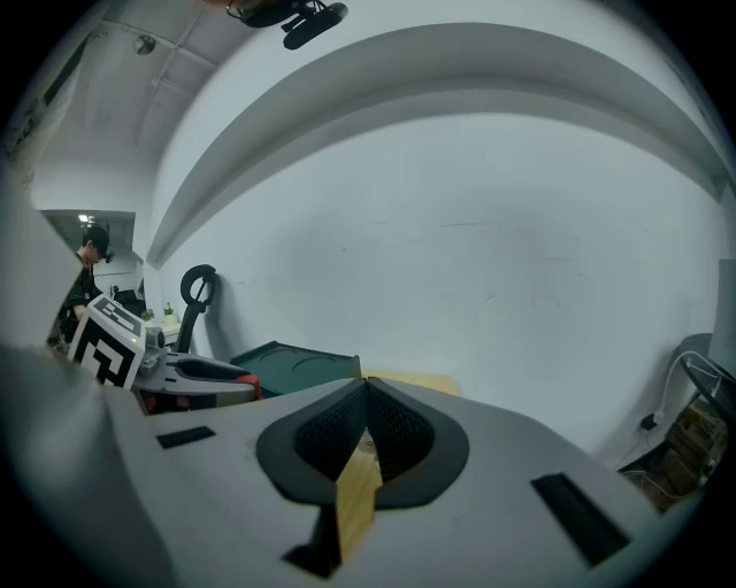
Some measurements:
Q1. The point at (465, 236) is how far from the camera? A rough figure will do.
A1. Around 305 millimeters.

Q2. The point at (260, 319) is how far from the camera? A rough figure will do.
A2. Around 539 millimeters.

Q3. The point at (236, 258) is how far from the camera? A rough figure will do.
A3. Around 566 millimeters.

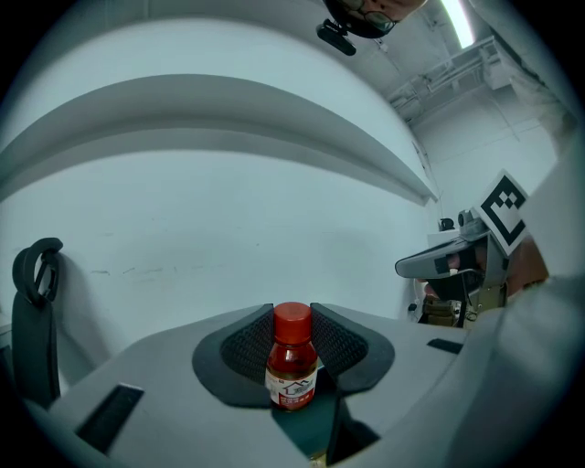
Q4. The point at (318, 157) is how far from the camera? A rough figure will do.
A4. Around 557 millimeters.

Q5. The point at (344, 125) is how far from the camera? A rough figure will do.
A5. Around 474 millimeters.

Q6. The point at (320, 170) is how far from the camera? A rough figure will do.
A6. Around 549 millimeters.

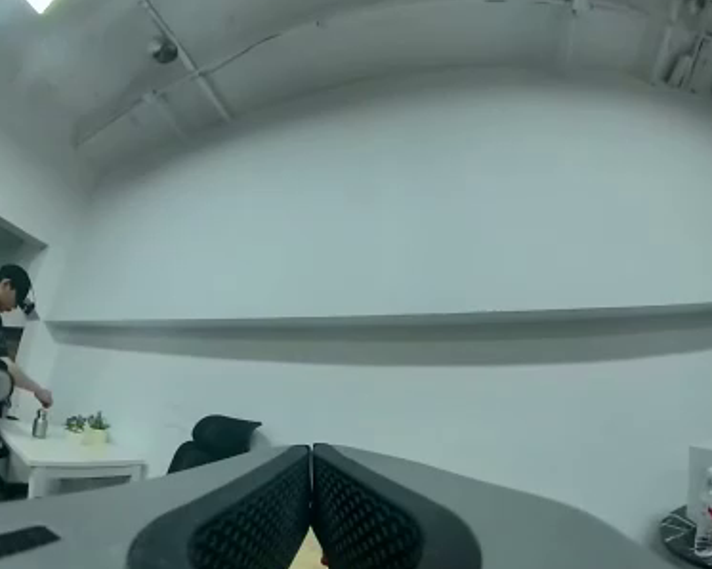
Q7. The point at (369, 277) is how far from the camera? A rough figure will do.
A7. Around 1111 millimeters.

Q8. The point at (48, 287) is how far from the camera? A rough figure will do.
A8. Around 1682 millimeters.

Q9. The point at (140, 415) is how far from the camera? A rough figure will do.
A9. Around 1206 millimeters.

